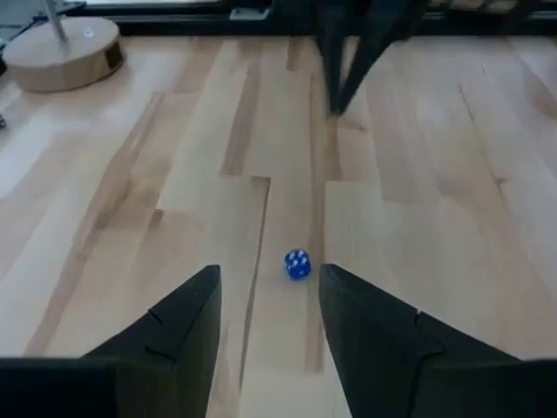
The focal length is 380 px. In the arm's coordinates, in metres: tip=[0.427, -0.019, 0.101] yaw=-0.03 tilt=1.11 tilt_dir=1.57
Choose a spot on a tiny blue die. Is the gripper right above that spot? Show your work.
Tiny blue die: pixel (297, 266)
Where the gripper would land: (272, 404)
Offset right in the image: about 0.021 m
Offset up in the image: about 0.080 m
Image right, in the arm's axes = (cos(yaw), sin(yaw)) = (cos(-0.03), sin(-0.03)) = (1.000, -0.030)
Image up, in the arm's axes = (-sin(yaw), cos(yaw)) = (0.030, 1.000)
Move = offset right * image right + offset up * image up = 0.021 * (1.000, -0.030) + 0.080 * (0.030, 1.000) = (0.023, 0.079) m
New position = tip + move = (0.427, -0.019) + (0.023, 0.079) = (0.450, 0.060) m
Length of the move = sqrt(0.023^2 + 0.079^2) = 0.082 m
Lined up (within 0.02 m)? 0.082 >= 0.02, so no
